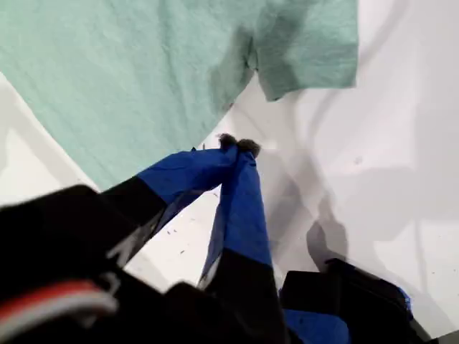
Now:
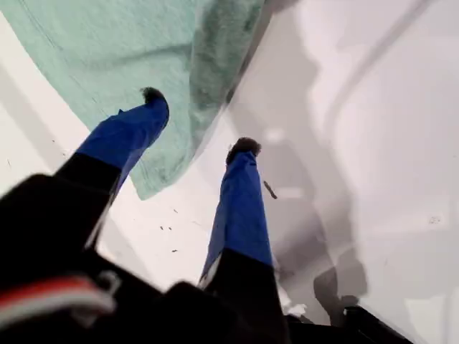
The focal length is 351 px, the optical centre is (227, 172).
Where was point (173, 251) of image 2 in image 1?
[181, 252]
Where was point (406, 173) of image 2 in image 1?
[330, 121]
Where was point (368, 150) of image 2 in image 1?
[298, 111]
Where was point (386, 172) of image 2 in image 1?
[316, 125]
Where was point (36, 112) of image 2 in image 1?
[59, 153]
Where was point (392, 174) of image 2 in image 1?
[321, 125]
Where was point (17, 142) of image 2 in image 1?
[46, 184]
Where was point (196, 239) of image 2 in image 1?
[196, 234]
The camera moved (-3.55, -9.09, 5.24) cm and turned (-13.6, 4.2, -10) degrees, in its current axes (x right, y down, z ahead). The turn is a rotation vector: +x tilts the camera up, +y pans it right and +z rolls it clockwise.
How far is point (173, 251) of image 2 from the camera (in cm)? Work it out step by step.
Match in image 1: (181, 252)
Lens distortion: small
With the camera's turn undone = (181, 252) rotated by (13.6, -4.2, 10) degrees = (150, 157)
Parallax in y = 157 - 251 = -94 px
Pixels from centre = 157 - 172 = -15 px
Depth = (focal length * move down - pixels from centre * move ahead) / parallax = (351 * (-9.09) - (-15) * 5.24) / (-94) = (-3190.59 - (-78.6)) / (-94) = -3111.99 / (-94) = 33.1 cm
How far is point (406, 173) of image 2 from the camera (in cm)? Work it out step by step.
Match in image 1: (330, 121)
Lens distortion: small
With the camera's turn undone = (330, 121) rotated by (13.6, -4.2, 10) degrees = (323, 51)
Parallax in y = 51 - 173 = -122 px
Pixels from centre = 51 - 172 = -121 px
Depth = (focal length * move down - pixels from centre * move ahead) / parallax = (351 * (-9.09) - (-121) * 5.24) / (-122) = (-3190.59 - (-634.04)) / (-122) = -2556.55 / (-122) = 21.0 cm
